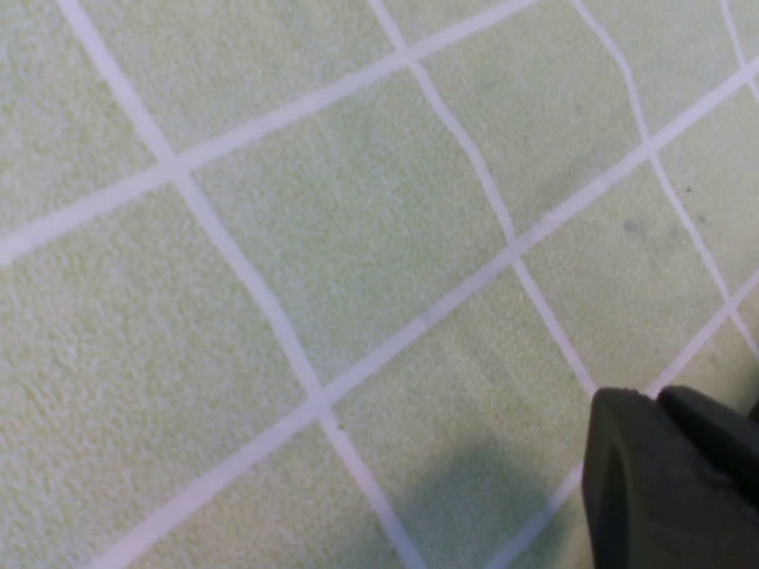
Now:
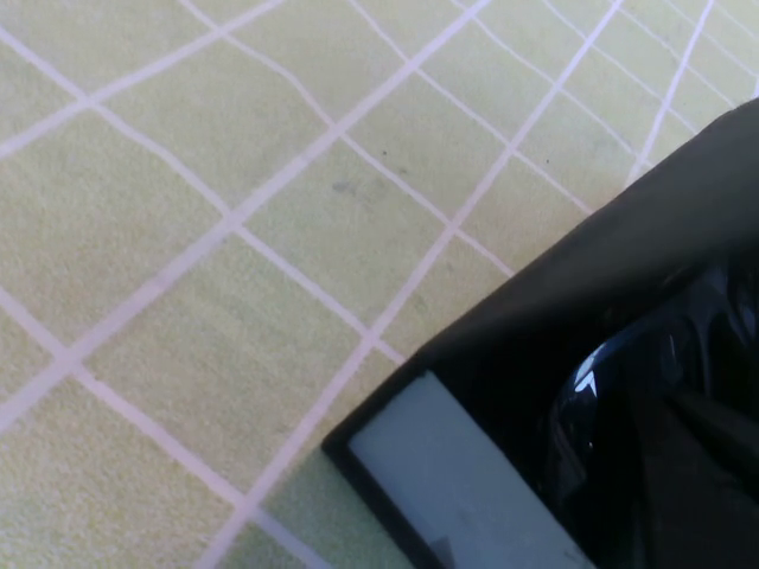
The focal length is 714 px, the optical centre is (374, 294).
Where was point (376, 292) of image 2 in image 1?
[633, 375]
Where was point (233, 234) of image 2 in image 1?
[509, 268]
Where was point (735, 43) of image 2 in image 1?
out of view
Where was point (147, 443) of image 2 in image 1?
[373, 519]
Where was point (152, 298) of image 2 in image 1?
[415, 338]
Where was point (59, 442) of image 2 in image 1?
[293, 501]
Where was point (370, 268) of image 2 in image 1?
[635, 343]
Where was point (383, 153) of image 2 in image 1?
[688, 191]
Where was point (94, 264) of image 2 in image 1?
[369, 284]
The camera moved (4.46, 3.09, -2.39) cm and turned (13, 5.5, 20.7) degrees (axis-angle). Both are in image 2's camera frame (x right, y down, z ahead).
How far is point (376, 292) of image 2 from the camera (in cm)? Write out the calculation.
In image 1: (633, 375)
Lens distortion: small
With the camera's turn undone = (633, 375) rotated by (-13, -5.5, -20.7) degrees = (608, 450)
Parallax in x = 608 - 376 = 232 px
Pixels from centre = 608 - 374 = 234 px
Depth = (focal length * move right - pixels from centre * move ahead) / parallax = (714 * 4.46 - 234 * (-2.39)) / 232 = (3184.44 - (-559.26)) / 232 = 3743.7 / 232 = 16.1 cm
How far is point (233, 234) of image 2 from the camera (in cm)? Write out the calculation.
In image 1: (509, 268)
Lens distortion: small
With the camera's turn undone = (509, 268) rotated by (-13, -5.5, -20.7) degrees = (453, 393)
Parallax in x = 453 - 233 = 220 px
Pixels from centre = 453 - 374 = 79 px
Depth = (focal length * move right - pixels from centre * move ahead) / parallax = (714 * 4.46 - 79 * (-2.39)) / 220 = (3184.44 - (-188.81)) / 220 = 3373.25 / 220 = 15.3 cm
